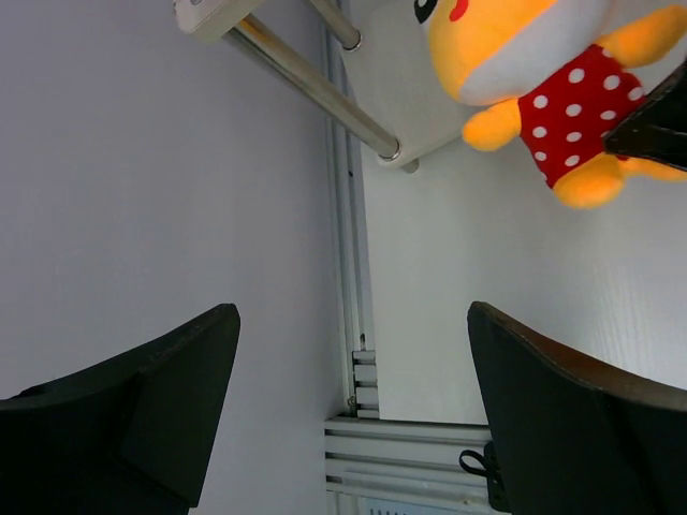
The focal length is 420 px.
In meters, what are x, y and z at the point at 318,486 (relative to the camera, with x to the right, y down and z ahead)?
(-0.040, 0.295, 0.537)

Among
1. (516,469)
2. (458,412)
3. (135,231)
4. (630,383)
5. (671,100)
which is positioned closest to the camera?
(630,383)

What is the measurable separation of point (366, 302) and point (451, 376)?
5.81 inches

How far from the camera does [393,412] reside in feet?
1.71

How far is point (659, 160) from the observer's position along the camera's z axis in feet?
0.80

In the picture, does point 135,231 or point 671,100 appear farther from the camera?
point 135,231

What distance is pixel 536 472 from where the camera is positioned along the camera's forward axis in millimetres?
93

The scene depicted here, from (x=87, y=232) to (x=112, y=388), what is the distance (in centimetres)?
30.1

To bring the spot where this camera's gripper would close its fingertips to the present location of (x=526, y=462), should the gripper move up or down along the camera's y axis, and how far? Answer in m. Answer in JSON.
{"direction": "down", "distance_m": 0.029}

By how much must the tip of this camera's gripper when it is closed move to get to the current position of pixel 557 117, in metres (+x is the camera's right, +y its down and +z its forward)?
(0.129, -0.107, 0.110)

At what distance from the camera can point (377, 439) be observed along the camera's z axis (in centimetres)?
52.8

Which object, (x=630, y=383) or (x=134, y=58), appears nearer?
(x=630, y=383)

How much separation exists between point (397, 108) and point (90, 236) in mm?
343

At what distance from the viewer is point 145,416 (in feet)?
0.28

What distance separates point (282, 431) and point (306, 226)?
26.5 centimetres

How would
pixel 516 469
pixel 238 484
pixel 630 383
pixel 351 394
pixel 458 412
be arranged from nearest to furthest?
pixel 630 383
pixel 516 469
pixel 238 484
pixel 458 412
pixel 351 394

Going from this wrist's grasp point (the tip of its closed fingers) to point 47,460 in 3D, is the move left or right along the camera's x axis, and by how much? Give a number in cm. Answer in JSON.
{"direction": "left", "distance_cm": 4.3}

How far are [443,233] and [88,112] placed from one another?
38.2cm

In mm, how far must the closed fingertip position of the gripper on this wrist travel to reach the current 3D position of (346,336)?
455

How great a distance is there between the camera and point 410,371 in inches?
20.34

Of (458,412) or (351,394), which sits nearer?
(458,412)

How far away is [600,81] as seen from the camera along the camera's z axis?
241mm

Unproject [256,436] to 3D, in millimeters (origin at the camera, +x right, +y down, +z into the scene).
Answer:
(-101, 193, 453)

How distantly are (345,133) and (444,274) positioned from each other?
0.26 m

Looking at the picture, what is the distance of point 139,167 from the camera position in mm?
372

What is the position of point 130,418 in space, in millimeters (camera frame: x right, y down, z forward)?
(-41, 30, 78)

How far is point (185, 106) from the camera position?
42.7 cm
